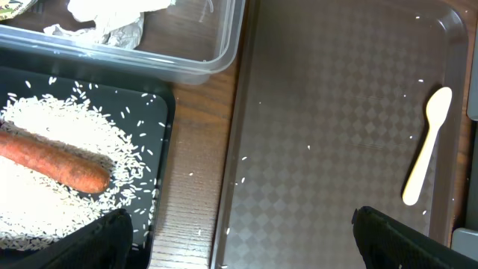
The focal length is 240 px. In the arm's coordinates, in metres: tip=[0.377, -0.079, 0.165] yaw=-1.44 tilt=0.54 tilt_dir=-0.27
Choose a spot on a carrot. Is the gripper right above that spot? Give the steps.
Carrot: pixel (72, 170)
Going straight down, the gripper lands at: (203, 171)
Error right in the image ~ -0.117 m
Error up in the image ~ 0.004 m
Image right, in the arm's axes = (cos(yaw), sin(yaw)) = (cos(-1.44), sin(-1.44)) = (0.130, -0.991)
Image up, in the arm's axes = (-sin(yaw), cos(yaw)) = (0.991, 0.130)
Move = error right * image right + error up * image up = -0.117 * (0.130, -0.991) + 0.004 * (0.991, 0.130) = (-0.011, 0.116) m
New position = tip + move = (0.377, -0.079) + (-0.011, 0.116) = (0.366, 0.037) m
Distance to move = sqrt((-0.011)**2 + 0.116**2) = 0.117 m
Lined up (within 0.02 m)? 0.117 >= 0.02, so no
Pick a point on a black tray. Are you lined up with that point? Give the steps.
Black tray: pixel (123, 87)
Going straight down, the gripper lands at: (203, 171)
Error right in the image ~ -0.083 m
Error up in the image ~ 0.085 m
Image right, in the arm's axes = (cos(yaw), sin(yaw)) = (cos(-1.44), sin(-1.44)) = (0.130, -0.991)
Image up, in the arm's axes = (-sin(yaw), cos(yaw)) = (0.991, 0.130)
Move = error right * image right + error up * image up = -0.083 * (0.130, -0.991) + 0.085 * (0.991, 0.130) = (0.073, 0.093) m
New position = tip + move = (0.377, -0.079) + (0.073, 0.093) = (0.450, 0.014) m
Distance to move = sqrt(0.073**2 + 0.093**2) = 0.118 m
Lined up (within 0.02 m)? 0.118 >= 0.02, so no
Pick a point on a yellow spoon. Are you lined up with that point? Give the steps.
Yellow spoon: pixel (441, 100)
Going straight down, the gripper lands at: (203, 171)
Error right in the image ~ 0.305 m
Error up in the image ~ 0.091 m
Image right, in the arm's axes = (cos(yaw), sin(yaw)) = (cos(-1.44), sin(-1.44)) = (0.130, -0.991)
Image up, in the arm's axes = (-sin(yaw), cos(yaw)) = (0.991, 0.130)
Move = error right * image right + error up * image up = 0.305 * (0.130, -0.991) + 0.091 * (0.991, 0.130) = (0.130, -0.290) m
New position = tip + move = (0.377, -0.079) + (0.130, -0.290) = (0.507, -0.369) m
Distance to move = sqrt(0.130**2 + (-0.290)**2) = 0.318 m
Lined up (within 0.02 m)? 0.318 >= 0.02, so no
